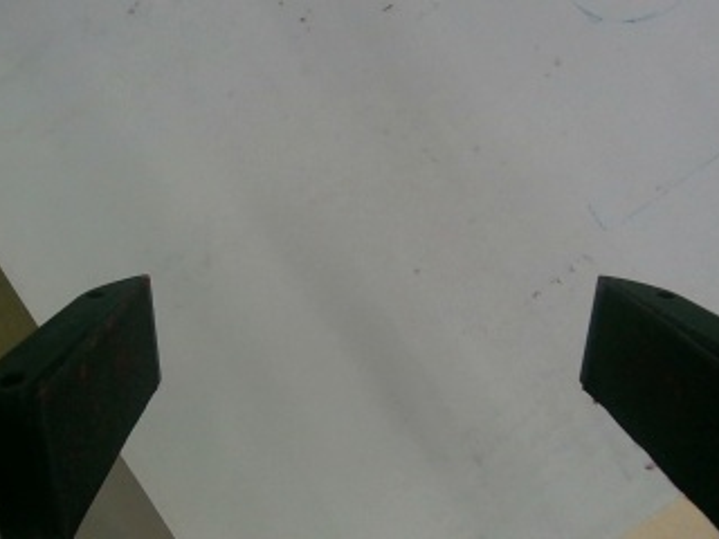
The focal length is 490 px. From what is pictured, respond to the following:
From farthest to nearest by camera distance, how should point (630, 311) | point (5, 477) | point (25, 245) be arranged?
point (25, 245), point (630, 311), point (5, 477)

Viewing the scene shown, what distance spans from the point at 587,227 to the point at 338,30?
15.1 cm

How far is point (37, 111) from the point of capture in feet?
0.73

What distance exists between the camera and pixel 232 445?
224 millimetres

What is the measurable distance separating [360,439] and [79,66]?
0.732ft

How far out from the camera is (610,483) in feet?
0.76

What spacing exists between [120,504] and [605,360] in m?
0.23

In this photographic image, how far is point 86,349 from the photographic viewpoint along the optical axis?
0.07m

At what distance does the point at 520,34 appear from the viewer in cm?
23.9

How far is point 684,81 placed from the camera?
243 millimetres

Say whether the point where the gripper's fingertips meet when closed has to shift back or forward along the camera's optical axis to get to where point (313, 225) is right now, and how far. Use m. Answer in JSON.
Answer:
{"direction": "forward", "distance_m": 0.117}

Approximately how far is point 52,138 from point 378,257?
0.17 meters

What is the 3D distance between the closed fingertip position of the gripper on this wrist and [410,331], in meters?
0.12

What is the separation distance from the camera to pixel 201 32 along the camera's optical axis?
0.753ft

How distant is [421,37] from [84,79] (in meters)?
0.16

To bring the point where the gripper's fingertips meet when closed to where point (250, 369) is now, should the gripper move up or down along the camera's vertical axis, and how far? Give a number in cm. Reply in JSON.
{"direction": "down", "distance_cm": 4.0}

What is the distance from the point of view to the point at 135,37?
22.7 centimetres

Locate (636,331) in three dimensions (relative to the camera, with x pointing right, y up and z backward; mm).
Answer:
(47, -10, -86)

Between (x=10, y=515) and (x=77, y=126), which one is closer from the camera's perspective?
(x=10, y=515)

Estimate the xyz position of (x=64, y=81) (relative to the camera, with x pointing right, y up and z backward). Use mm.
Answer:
(-143, 91, -225)

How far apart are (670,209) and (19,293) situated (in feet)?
1.02

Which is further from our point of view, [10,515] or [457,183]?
[457,183]

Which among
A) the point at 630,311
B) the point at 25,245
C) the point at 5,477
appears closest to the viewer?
the point at 5,477

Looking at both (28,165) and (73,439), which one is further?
(28,165)

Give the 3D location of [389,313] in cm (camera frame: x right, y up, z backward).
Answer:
(1.4, -2.0, -23.0)

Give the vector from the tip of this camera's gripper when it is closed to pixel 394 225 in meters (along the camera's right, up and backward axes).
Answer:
(0.016, 0.027, -0.119)

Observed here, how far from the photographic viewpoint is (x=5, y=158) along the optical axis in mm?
222
